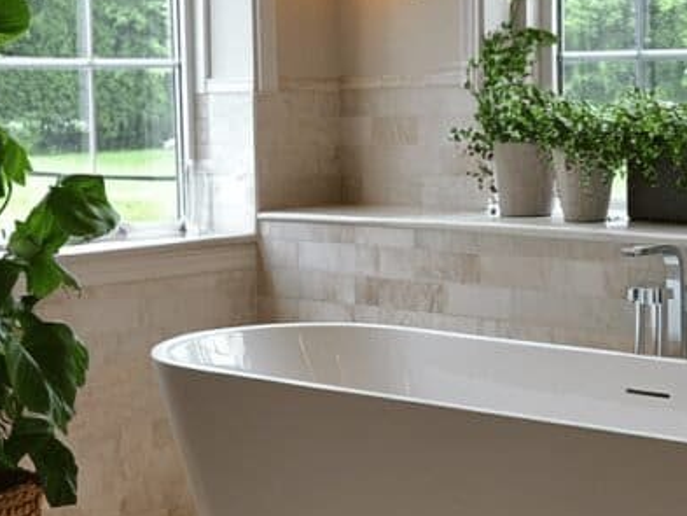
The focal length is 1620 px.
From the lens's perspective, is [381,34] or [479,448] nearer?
[479,448]

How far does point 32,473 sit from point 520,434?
1.42m

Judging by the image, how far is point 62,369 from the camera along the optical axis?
12.3ft

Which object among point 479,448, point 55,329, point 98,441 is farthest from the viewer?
point 98,441

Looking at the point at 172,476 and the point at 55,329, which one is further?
the point at 172,476

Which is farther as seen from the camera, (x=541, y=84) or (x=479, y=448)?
(x=541, y=84)

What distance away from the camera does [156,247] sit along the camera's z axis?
15.2 ft

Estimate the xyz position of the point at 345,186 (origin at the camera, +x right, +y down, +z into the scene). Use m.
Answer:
(0.01, -0.23, 5.21)

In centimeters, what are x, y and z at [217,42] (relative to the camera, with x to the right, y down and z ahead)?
(-38, -65, 504)

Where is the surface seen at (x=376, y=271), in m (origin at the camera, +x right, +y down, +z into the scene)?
(0.09, 0.04, 4.61)

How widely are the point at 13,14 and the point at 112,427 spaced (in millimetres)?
1310

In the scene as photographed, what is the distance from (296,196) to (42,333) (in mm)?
1470

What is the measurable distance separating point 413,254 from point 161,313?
29.2 inches

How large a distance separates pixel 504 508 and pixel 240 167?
215cm

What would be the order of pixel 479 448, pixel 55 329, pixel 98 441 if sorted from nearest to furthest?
pixel 479 448 < pixel 55 329 < pixel 98 441

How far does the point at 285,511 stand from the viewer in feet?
11.6

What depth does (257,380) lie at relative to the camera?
3520 mm

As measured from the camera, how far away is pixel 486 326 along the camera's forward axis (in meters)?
4.34

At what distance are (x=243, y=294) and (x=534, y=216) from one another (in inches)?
38.1

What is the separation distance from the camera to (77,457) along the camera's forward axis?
14.7 feet

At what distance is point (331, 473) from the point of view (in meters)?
3.40

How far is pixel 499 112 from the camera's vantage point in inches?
175

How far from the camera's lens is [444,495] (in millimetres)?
3183
